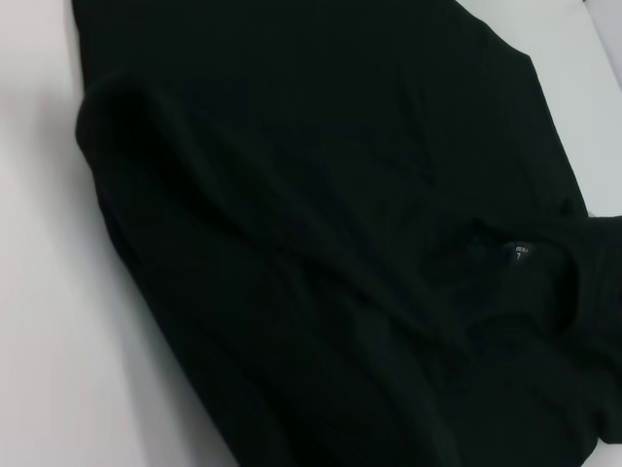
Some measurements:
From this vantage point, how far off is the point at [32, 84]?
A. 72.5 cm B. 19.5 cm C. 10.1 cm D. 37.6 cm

B

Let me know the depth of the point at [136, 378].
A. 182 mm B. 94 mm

A

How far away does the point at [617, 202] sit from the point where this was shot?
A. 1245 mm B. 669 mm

B

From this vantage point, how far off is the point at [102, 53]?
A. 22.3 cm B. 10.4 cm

A

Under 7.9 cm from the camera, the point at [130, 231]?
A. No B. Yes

A

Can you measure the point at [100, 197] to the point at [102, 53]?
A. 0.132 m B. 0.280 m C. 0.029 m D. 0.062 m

D

